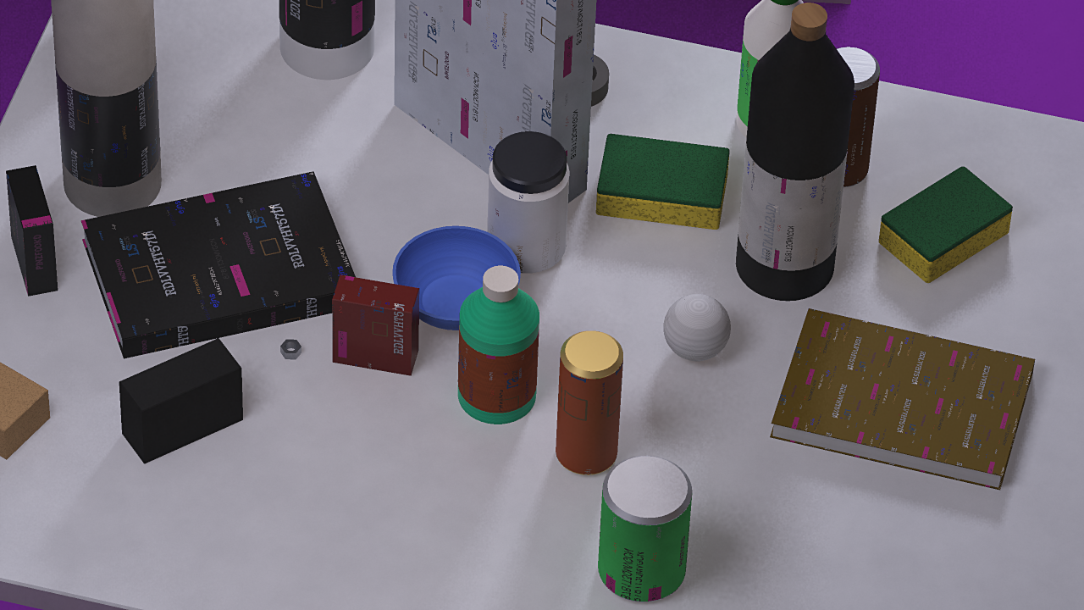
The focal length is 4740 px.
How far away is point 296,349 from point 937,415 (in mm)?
558

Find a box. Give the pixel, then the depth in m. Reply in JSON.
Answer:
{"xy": [31, 230], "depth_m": 4.110}

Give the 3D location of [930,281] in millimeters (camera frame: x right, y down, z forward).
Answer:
(345, -21, 4209)

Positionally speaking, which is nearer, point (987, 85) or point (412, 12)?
point (412, 12)

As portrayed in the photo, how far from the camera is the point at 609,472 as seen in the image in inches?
154.15

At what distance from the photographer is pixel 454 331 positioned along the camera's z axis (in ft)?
13.641

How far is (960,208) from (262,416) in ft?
2.151

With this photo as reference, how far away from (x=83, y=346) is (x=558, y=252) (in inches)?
16.82

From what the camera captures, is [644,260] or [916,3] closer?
[644,260]

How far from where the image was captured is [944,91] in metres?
5.699

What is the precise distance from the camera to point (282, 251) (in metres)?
4.181

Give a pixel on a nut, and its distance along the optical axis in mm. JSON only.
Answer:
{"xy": [290, 345], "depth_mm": 4136}

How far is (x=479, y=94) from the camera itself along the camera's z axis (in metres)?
4.221

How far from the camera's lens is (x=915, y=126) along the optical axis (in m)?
4.341

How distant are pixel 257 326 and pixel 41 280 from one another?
0.195 meters

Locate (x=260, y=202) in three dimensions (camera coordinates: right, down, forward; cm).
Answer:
(-25.1, -9.2, 422.0)

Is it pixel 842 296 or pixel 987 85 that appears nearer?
pixel 842 296

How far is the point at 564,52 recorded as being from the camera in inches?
161.70

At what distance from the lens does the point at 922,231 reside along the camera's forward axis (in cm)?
420.6
